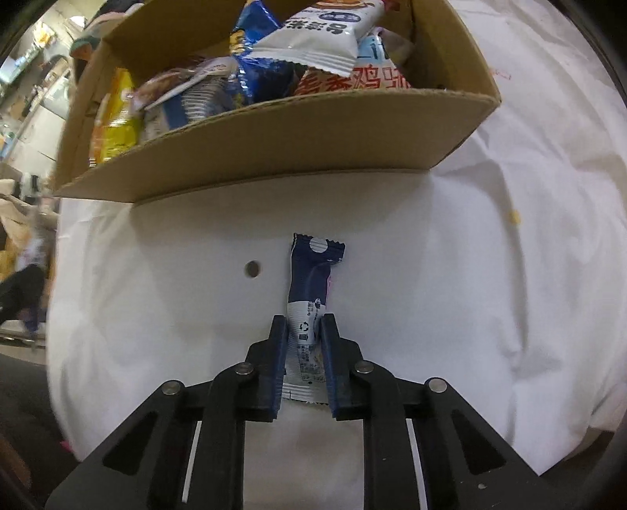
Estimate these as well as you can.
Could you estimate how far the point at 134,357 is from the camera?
15.6 centimeters

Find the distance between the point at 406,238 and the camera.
12.7 centimeters

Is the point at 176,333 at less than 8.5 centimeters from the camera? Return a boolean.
false

